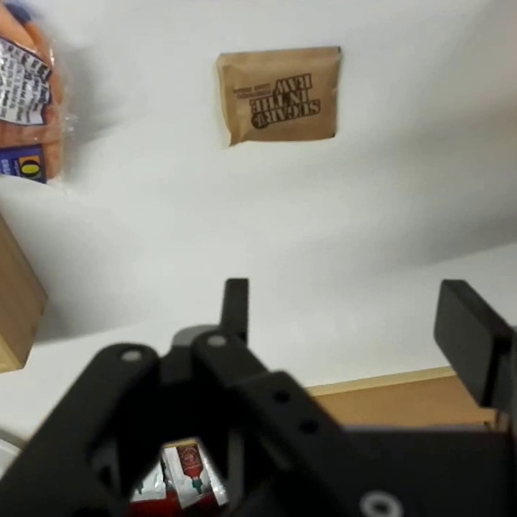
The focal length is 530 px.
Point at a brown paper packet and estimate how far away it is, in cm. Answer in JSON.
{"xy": [281, 95], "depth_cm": 28.6}
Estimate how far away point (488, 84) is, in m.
0.293
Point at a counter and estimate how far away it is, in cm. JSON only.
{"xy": [142, 230], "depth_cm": 34.1}
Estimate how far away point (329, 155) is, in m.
0.315
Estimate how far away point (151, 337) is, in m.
0.394
